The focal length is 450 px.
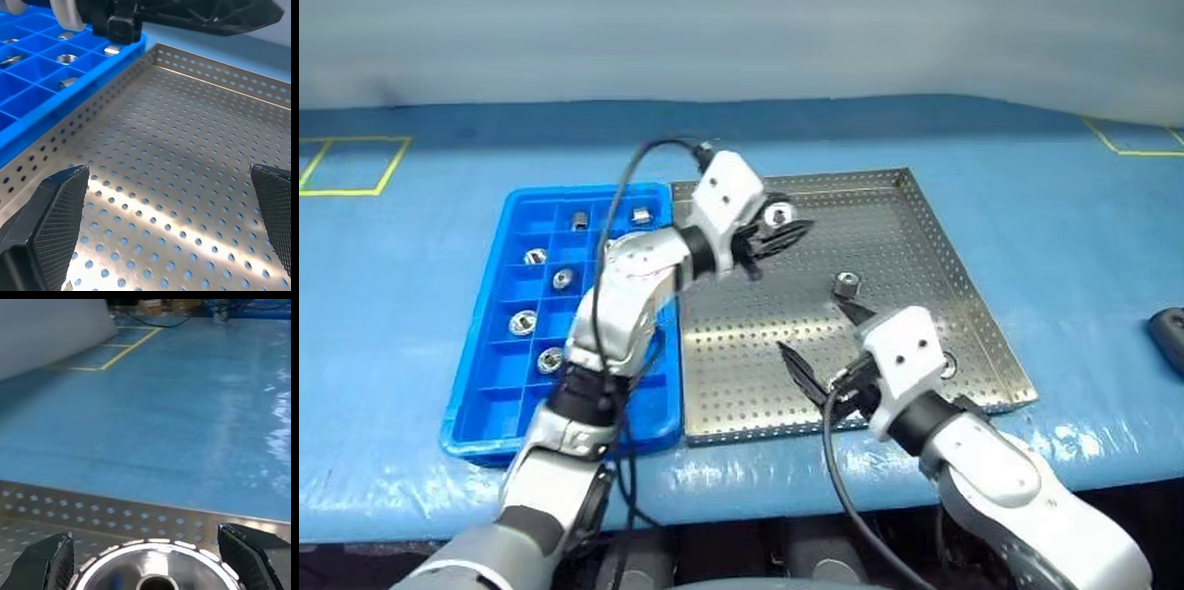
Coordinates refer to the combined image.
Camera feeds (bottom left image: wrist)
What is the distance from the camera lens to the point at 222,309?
43.30 inches

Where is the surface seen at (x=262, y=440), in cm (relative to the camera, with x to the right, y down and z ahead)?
(13.5, -0.4, 53.5)

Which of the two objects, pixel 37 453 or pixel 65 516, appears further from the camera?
pixel 37 453

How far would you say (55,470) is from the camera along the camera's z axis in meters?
0.48

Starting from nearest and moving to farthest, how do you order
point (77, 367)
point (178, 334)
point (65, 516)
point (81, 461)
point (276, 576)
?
point (276, 576), point (65, 516), point (81, 461), point (77, 367), point (178, 334)

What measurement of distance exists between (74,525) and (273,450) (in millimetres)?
247

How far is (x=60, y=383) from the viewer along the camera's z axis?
2.533ft

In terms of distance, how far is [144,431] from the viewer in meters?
0.57

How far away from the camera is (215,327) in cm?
106.1

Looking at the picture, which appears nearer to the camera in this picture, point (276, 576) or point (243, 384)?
point (276, 576)

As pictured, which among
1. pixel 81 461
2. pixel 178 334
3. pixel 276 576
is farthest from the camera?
pixel 178 334

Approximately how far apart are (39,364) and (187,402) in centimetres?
37.3

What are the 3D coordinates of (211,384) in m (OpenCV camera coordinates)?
(0.102, -0.093, 0.722)

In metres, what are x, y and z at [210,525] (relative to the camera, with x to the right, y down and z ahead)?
(0.050, 0.063, 0.347)

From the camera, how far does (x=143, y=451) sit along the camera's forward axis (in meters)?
0.52

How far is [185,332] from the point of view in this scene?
104.3 cm

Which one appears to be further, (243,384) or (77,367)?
(77,367)

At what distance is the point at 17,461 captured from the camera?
0.51m

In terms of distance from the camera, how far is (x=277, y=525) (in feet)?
1.10

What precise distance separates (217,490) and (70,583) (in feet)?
1.19

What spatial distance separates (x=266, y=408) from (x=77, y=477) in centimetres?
29.5

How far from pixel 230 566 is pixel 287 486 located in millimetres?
367

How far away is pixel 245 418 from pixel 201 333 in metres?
0.48
